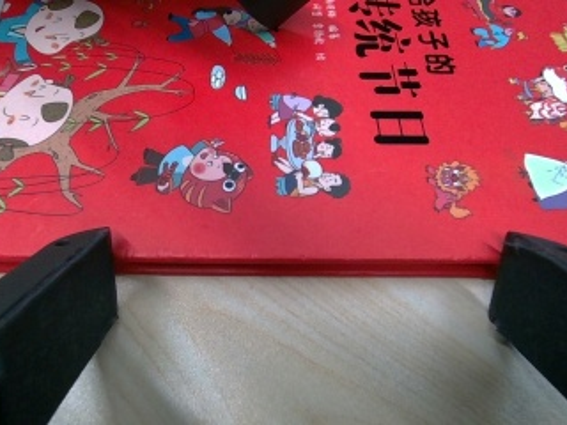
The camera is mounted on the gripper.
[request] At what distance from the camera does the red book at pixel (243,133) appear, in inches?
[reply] 4.3 inches.
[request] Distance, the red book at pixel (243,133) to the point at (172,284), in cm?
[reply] 4.5 centimetres.
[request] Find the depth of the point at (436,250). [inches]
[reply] 3.7 inches.
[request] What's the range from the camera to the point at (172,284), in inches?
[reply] 3.8 inches.
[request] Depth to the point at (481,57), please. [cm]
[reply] 12.7 centimetres.
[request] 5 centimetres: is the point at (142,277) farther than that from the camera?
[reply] Yes.
